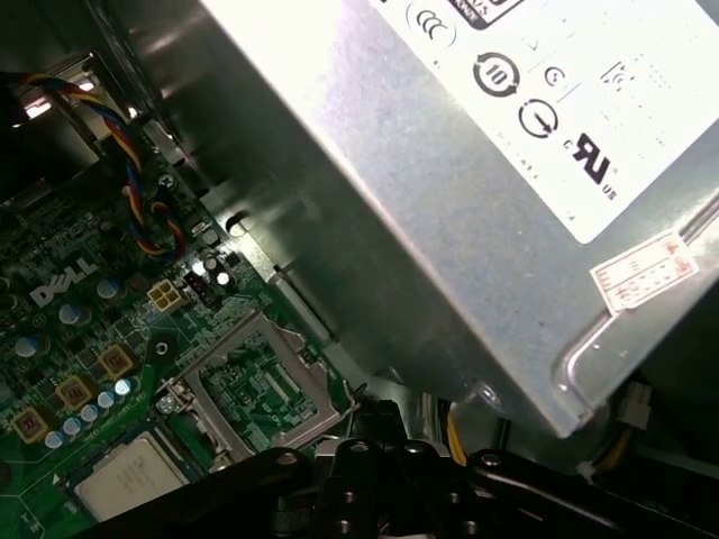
Depth-wise, the silver chip at [134, 475] or pixel [416, 294]: which comes first?
(A) the silver chip at [134, 475] (B) pixel [416, 294]
=> B
Camera-to-pixel [71, 354] range?
(A) 703 millimeters (B) 352 millimeters (C) 1404 millimeters (D) 176 millimeters
=> D
closer one? pixel [24, 221] / pixel [279, 481]
(A) pixel [279, 481] (B) pixel [24, 221]
=> A
What's the camera-distance offset of pixel [194, 353] beyond pixel [713, 211]?
(A) 121 millimeters (B) 12 millimeters (C) 27 millimeters (D) 57 millimeters
=> A
